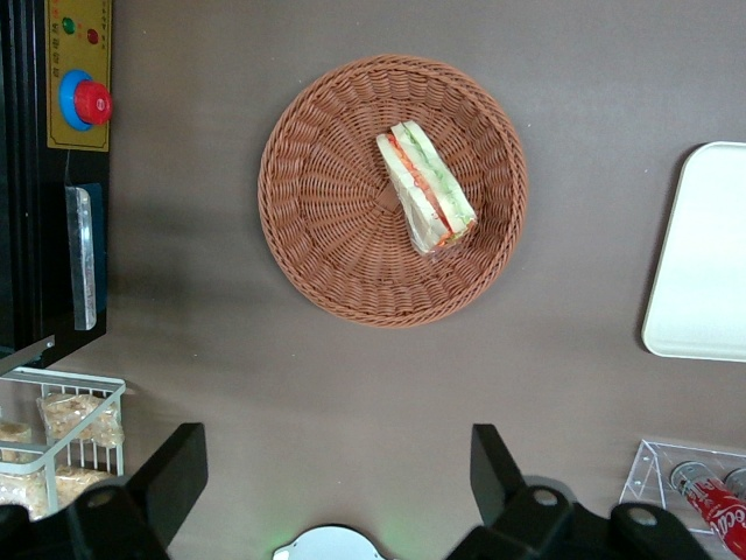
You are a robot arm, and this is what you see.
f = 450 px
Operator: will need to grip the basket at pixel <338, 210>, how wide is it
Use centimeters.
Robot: 28.9 cm
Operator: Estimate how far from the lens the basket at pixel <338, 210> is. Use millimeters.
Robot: 538 mm
